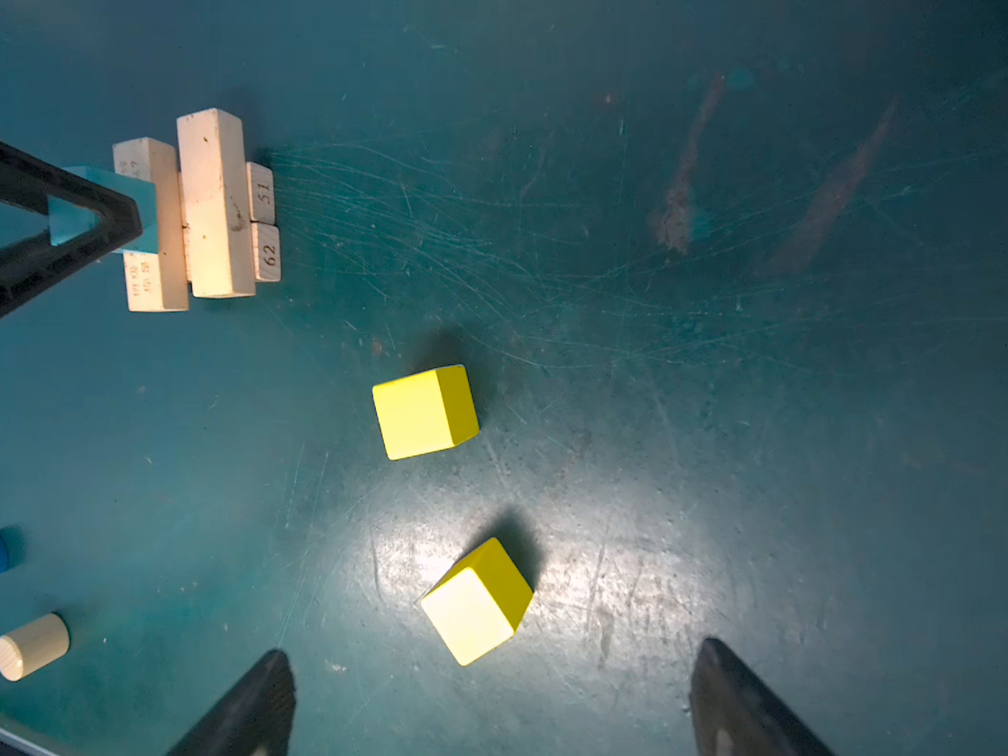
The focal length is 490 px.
If the picture were rotated 270 degrees clockwise, would the yellow cube at (477, 600) appear below or above the tan cylinder at (26, 648)?
(A) above
(B) below
-> A
Scanning the photo from the right edge inward, does the tan cylinder at (26, 648) show up later than the yellow cube at (477, 600)?
(A) no
(B) yes
-> B
Leaving out the nearer of the yellow cube at (477, 600) and the tan cylinder at (26, 648) to the camera, is the tan cylinder at (26, 648) the one left?
(A) no
(B) yes
-> B
